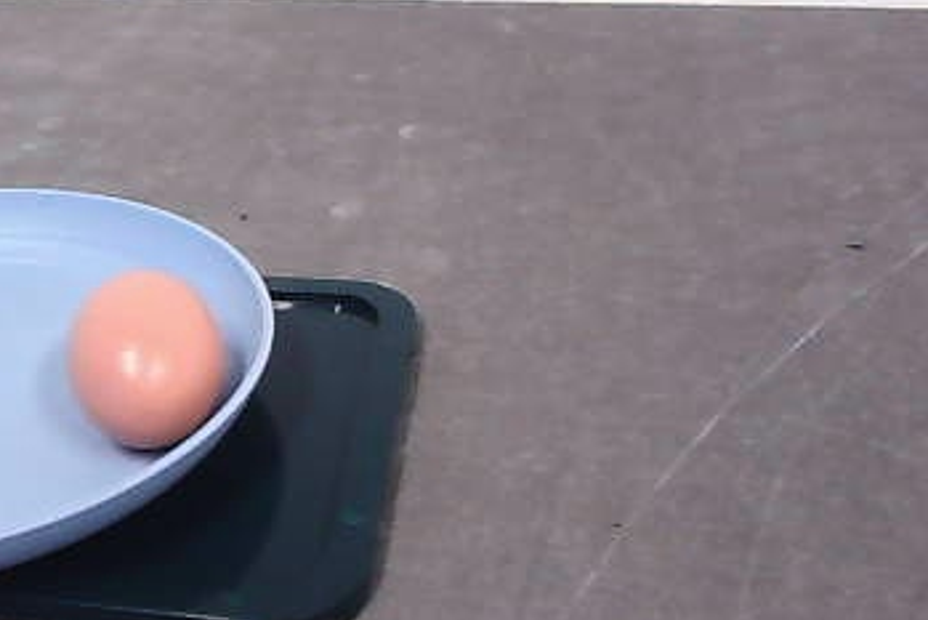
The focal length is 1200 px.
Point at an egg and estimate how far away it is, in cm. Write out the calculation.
Position in the image: (150, 365)
Opposite edges: (83, 406), (208, 312)
Apparent size = √((208 − 83)² + (406 − 312)²) = 156 px
Real size ≈ 4.4 cm
Depth = focal length × real size ÷ apparent size = 1200 × 4.4 ÷ 156 = 33.8 cm
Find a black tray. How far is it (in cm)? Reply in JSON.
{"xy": [267, 538], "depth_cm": 31.2}
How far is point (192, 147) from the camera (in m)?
0.541
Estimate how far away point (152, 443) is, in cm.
32.3
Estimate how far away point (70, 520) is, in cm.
27.9
